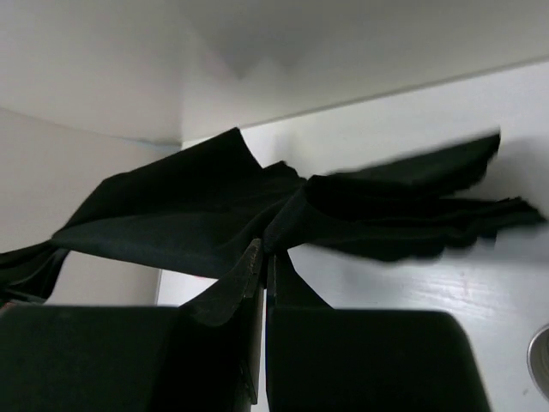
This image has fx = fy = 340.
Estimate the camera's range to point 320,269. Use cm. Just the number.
51.8
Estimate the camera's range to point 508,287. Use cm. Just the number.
35.6
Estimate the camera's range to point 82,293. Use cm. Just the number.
77.3
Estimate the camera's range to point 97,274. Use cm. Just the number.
79.8
